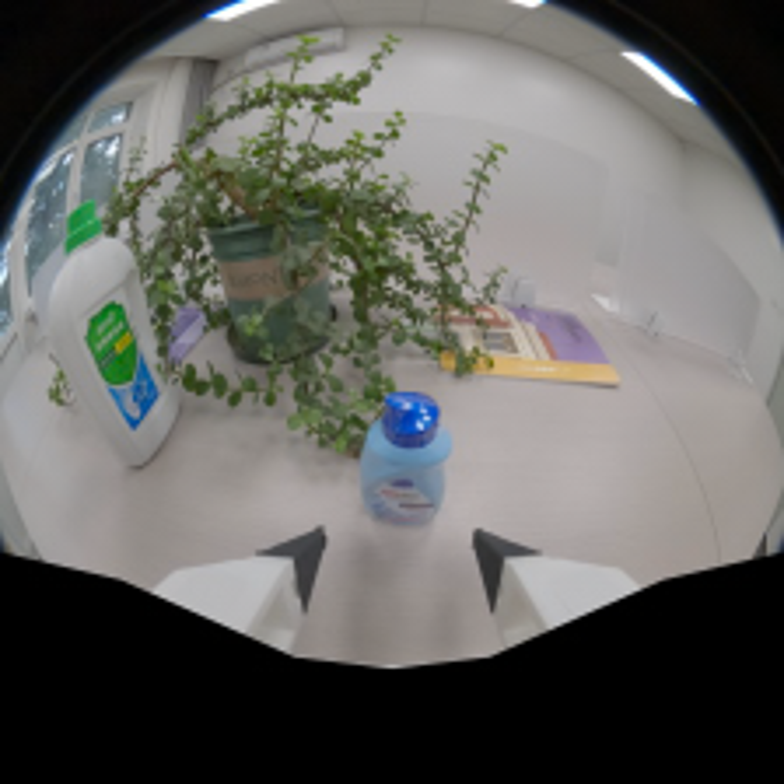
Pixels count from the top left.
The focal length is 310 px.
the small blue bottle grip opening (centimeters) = 4.0
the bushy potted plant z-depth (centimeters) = 22.3
